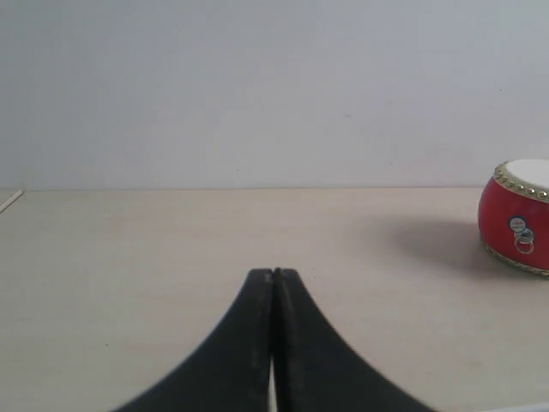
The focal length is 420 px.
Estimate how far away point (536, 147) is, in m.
0.696
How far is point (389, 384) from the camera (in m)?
0.067
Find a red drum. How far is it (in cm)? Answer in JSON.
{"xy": [513, 206], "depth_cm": 47.5}
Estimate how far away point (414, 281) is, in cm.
47.6
